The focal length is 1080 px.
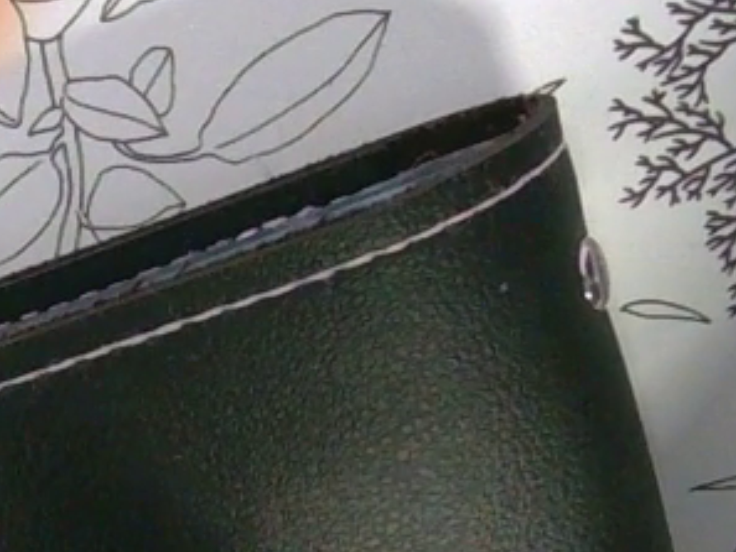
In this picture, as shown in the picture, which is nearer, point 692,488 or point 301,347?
point 301,347

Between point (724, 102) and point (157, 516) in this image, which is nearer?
point (157, 516)

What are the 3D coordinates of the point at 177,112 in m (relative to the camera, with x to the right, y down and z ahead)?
(-0.018, -0.015, 0.098)

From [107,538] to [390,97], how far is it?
0.048 m

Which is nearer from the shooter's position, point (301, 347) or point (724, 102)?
point (301, 347)

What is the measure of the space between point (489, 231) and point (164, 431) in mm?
33

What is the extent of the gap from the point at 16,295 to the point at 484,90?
1.89 inches

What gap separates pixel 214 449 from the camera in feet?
0.297

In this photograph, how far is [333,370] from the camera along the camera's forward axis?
9.2 centimetres

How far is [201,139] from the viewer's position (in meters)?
0.099

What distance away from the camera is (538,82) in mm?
107

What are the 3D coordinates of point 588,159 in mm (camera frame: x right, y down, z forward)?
(21, -11, 109)

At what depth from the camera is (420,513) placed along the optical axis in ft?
0.316

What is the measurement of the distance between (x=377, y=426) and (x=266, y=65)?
0.113 ft

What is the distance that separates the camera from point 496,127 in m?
0.106

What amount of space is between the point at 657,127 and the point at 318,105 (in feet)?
0.111

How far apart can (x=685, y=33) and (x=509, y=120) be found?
19 millimetres

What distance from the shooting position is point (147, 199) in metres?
0.099

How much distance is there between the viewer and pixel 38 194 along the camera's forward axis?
0.317 feet

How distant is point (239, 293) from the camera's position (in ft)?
0.292

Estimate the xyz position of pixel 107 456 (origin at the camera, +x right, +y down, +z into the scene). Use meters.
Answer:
(-0.022, 0.015, 0.089)
